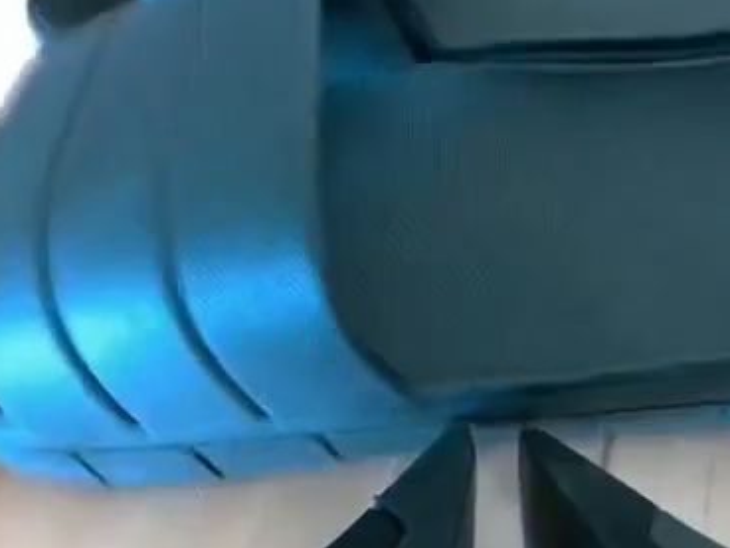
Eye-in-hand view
is the gripper right of the black slide near (x=254, y=266)
Answer yes or no.
Yes
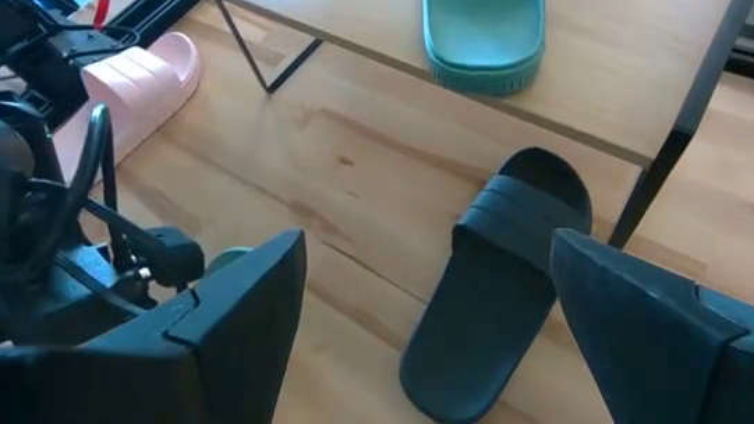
is the gripper right of the black slide
Answer yes or no.
No
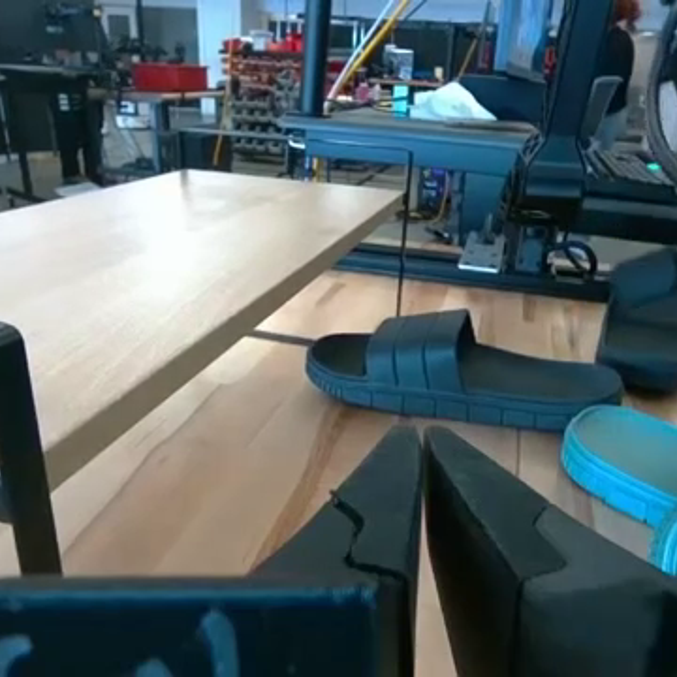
is the gripper right of the black slide near (x=442, y=382)
Answer yes or no.
No
